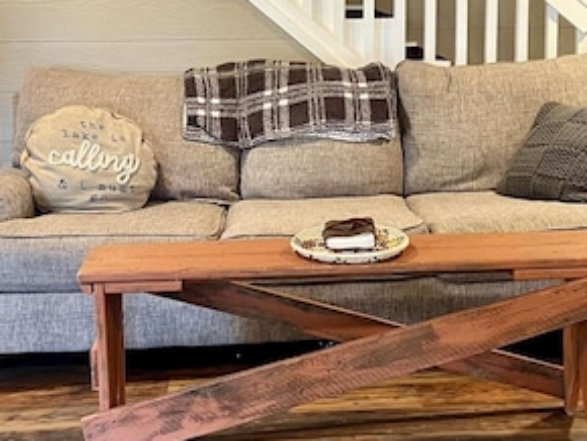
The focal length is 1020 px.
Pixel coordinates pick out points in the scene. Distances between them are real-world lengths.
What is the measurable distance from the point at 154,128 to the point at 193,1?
1.94 feet

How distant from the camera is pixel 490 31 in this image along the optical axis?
3.96 metres

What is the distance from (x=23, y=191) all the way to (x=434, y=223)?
1358mm

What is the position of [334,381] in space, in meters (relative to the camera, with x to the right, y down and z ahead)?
(0.10, 0.39, 2.55)

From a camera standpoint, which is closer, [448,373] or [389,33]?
[448,373]

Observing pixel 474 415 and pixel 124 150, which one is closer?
pixel 474 415

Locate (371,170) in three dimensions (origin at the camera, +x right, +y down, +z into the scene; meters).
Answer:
(0.28, -0.18, 3.63)

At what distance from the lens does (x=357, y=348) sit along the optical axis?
2526 millimetres

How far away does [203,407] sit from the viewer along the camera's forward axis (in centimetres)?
257

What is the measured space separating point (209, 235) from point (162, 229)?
0.48ft

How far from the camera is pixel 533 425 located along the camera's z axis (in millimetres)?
2803

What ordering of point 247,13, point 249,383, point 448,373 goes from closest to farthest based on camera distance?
point 249,383
point 448,373
point 247,13

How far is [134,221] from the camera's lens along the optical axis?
330cm

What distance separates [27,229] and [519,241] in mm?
1501

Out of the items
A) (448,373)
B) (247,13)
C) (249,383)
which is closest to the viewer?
(249,383)

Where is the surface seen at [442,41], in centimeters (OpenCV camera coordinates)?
(70, -84, 470)

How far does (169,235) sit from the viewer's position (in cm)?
318

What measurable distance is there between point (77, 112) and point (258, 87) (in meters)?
0.65

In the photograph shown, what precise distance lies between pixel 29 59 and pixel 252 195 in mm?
1110

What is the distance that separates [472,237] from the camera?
9.13ft

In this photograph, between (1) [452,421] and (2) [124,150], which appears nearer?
(1) [452,421]

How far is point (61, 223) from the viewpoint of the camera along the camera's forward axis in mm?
3254

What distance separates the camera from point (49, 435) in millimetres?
2863
